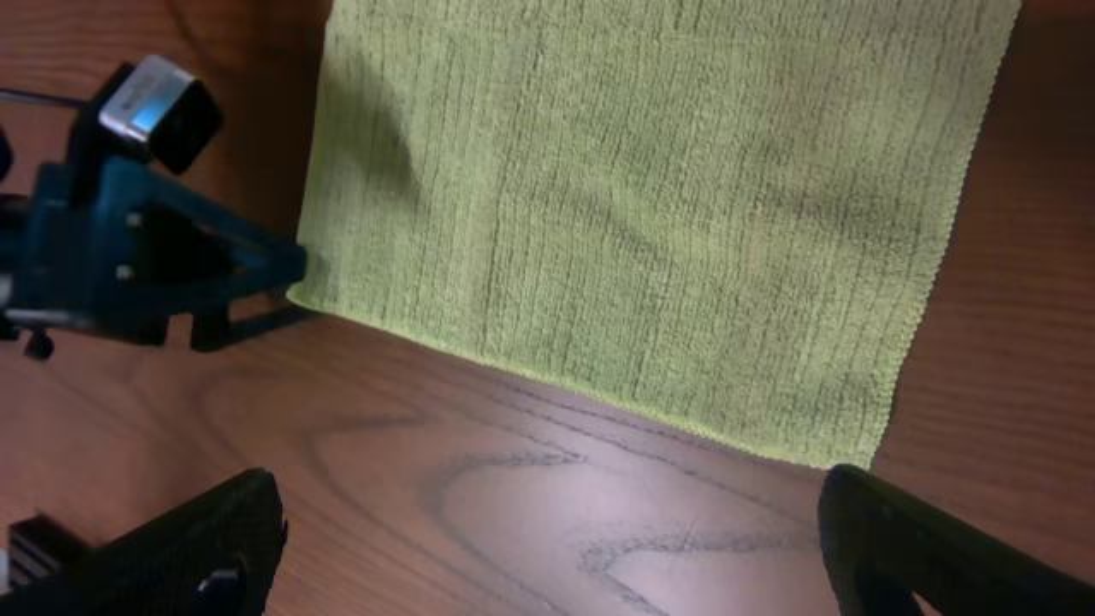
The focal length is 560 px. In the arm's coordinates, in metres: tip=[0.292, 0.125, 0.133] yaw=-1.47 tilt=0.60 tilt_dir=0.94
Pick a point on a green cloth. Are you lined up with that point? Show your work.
Green cloth: at (637, 182)
Where the gripper would land if lowered vertically: (708, 380)
Offset right in the image ~ -0.030 m
Offset up in the image ~ 0.081 m
Image right, in the arm's axes = (cos(yaw), sin(yaw)) = (cos(-1.47), sin(-1.47)) = (0.101, -0.995)
Image up, in the arm's axes = (-sin(yaw), cos(yaw)) = (0.995, 0.101)
Move = offset right * image right + offset up * image up = -0.030 * (0.101, -0.995) + 0.081 * (0.995, 0.101) = (0.078, 0.038) m
New position = tip + move = (0.292, 0.125) + (0.078, 0.038) = (0.370, 0.163) m
Distance to move = sqrt(0.078**2 + 0.038**2) = 0.087 m
Lined up (within 0.02 m)? 0.087 >= 0.02, so no
